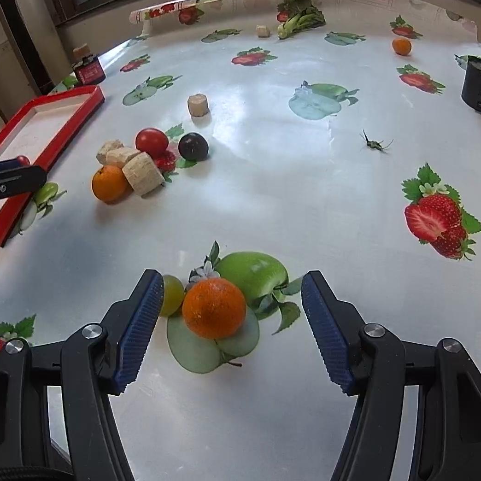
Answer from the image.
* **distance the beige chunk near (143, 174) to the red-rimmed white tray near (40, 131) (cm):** 32.7
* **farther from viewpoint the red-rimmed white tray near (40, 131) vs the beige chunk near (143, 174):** red-rimmed white tray
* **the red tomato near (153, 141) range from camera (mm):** 273
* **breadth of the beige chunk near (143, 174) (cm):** 2.7
